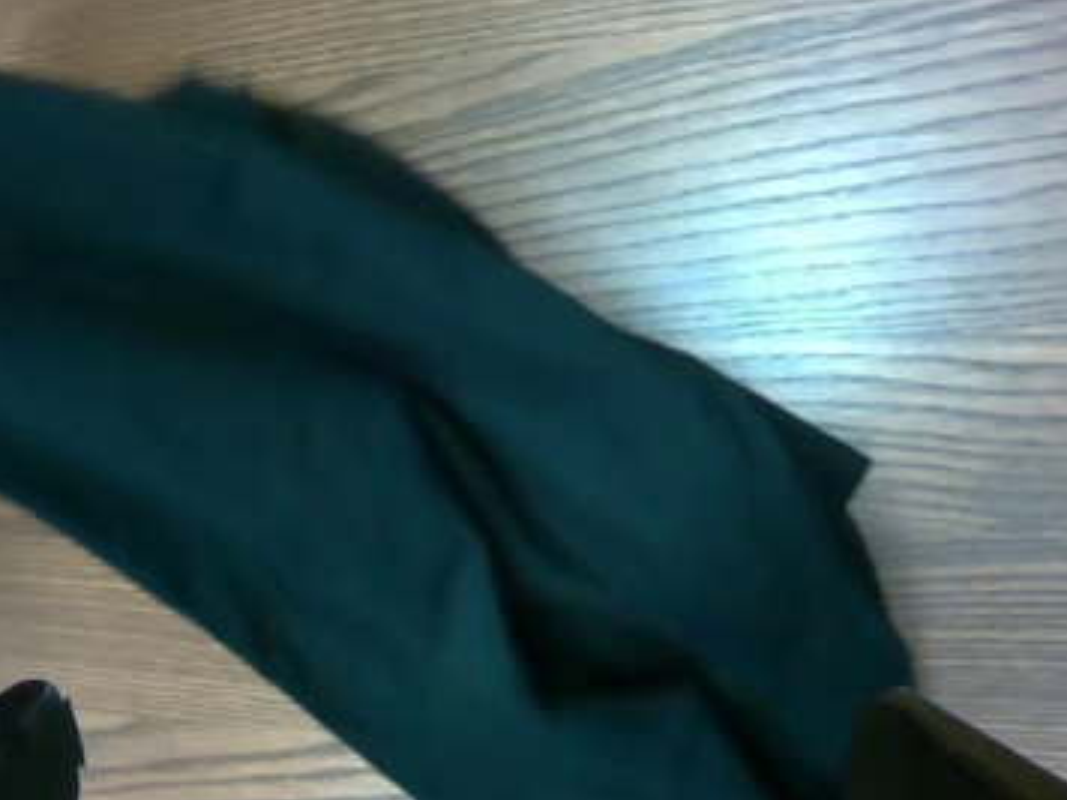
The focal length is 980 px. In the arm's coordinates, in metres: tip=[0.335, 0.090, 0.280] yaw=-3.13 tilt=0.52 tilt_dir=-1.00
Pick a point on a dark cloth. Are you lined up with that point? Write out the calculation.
Dark cloth: pixel (397, 391)
Where the gripper would land: (680, 485)
Gap right in the image ≈ -0.108 m
Gap up in the image ≈ 0.033 m
Image right, in the arm's axes = (cos(yaw), sin(yaw)) = (cos(-3.13), sin(-3.13)) = (-1.000, -0.012)
Image up, in the arm's axes = (-sin(yaw), cos(yaw)) = (0.012, -1.000)
Move = gap right × image right + gap up × image up = -0.108 × (-1.000, -0.012) + 0.033 × (0.012, -1.000) = (0.108, -0.032) m
New position = tip + move = (0.335, 0.090) + (0.108, -0.032) = (0.443, 0.058) m
Distance to move = √(0.108² + (-0.032)²) = 0.113 m
Lined up (within 0.02 m)? 0.113 ≥ 0.02, so no
